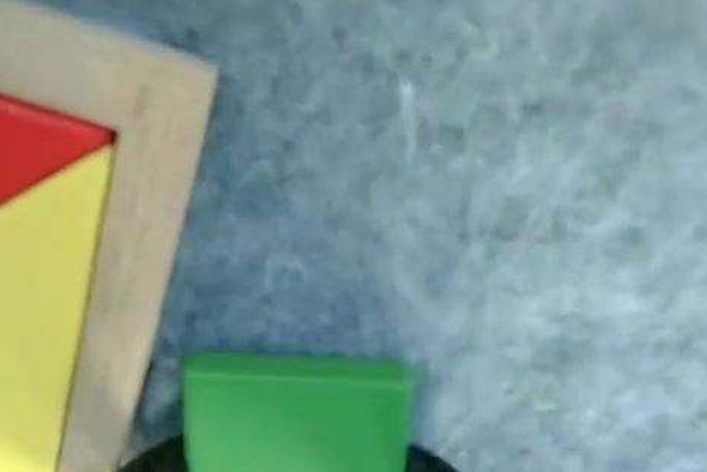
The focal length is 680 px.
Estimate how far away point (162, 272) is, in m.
0.096
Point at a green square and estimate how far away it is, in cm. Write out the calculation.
Location: (294, 438)
Edge pixels: (187, 455), (404, 465)
Span in pixels = √((404 - 187)² + (465 - 455)²) = 217 px
Real span ≈ 3.5 cm
Distance = focal length · real span / span in pixels = 680 · 3.5 / 217 = 11.0 cm
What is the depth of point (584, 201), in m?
0.097
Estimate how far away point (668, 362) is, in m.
0.109
